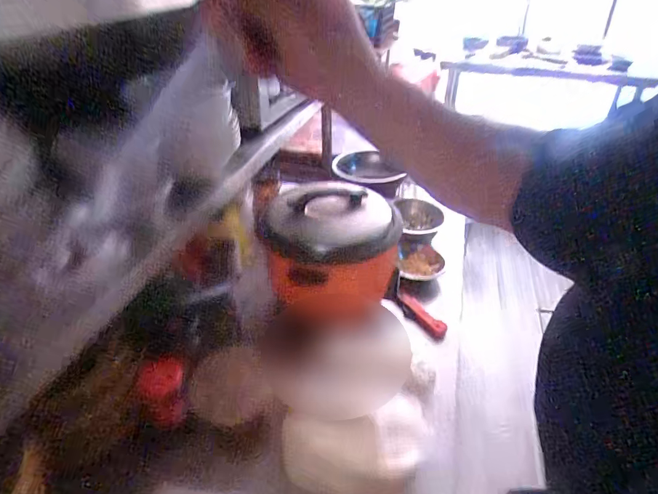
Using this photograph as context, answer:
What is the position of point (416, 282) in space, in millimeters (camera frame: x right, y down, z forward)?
(209, 84, 1005)

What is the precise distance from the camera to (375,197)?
89.4 cm

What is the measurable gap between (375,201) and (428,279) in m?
0.263

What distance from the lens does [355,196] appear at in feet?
2.863

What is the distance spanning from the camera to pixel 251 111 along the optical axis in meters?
0.988

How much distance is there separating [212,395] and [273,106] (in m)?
0.624

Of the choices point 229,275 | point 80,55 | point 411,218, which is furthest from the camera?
point 411,218

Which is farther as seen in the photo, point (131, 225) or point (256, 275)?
point (256, 275)

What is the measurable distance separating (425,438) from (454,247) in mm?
542

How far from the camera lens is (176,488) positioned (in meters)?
0.620

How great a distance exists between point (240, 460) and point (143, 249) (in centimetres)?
38.4

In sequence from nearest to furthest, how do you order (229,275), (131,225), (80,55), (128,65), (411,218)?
1. (80,55)
2. (128,65)
3. (131,225)
4. (229,275)
5. (411,218)

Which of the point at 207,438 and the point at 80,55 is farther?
the point at 207,438

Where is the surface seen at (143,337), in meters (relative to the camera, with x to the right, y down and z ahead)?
(-0.303, 0.148, 0.688)

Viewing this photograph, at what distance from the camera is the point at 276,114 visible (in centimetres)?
100.4

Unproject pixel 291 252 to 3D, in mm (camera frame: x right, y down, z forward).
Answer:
(-70, 11, 789)

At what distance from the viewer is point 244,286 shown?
3.519 ft

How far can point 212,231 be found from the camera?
102.3cm

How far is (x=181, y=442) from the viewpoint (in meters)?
0.643

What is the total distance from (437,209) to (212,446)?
815 millimetres

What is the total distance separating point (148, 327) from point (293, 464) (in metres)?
0.322

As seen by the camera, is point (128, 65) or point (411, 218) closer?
point (128, 65)

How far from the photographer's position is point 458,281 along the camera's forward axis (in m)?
1.045
